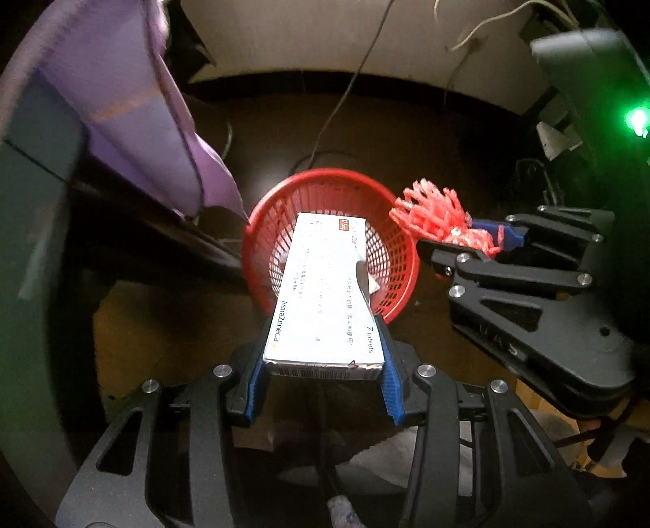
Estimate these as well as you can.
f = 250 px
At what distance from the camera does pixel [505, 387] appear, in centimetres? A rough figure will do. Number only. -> 6
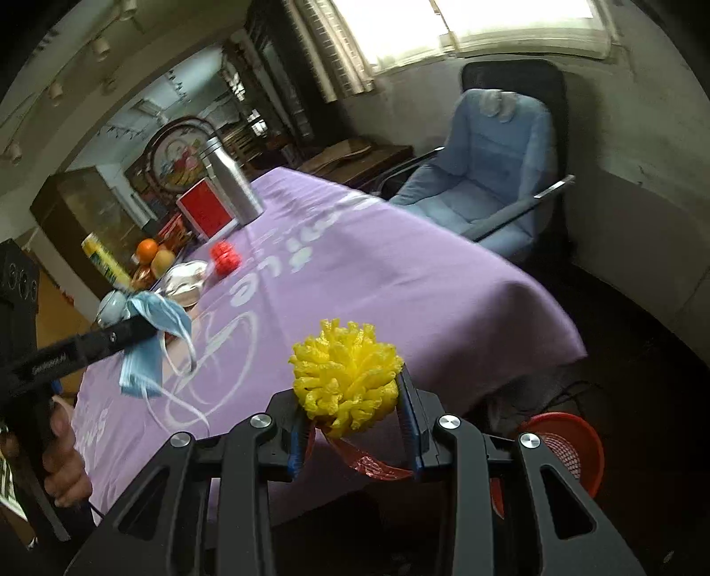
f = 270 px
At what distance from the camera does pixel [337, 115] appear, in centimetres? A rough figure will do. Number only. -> 158
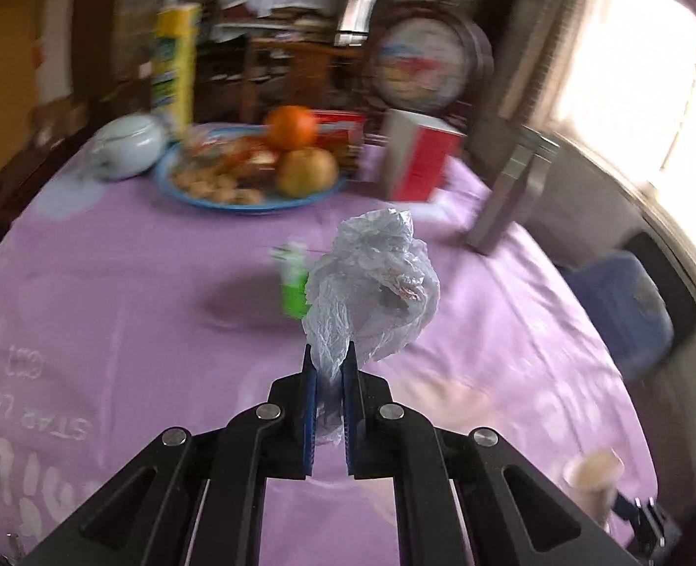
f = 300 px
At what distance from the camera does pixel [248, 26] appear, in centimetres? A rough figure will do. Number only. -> 308
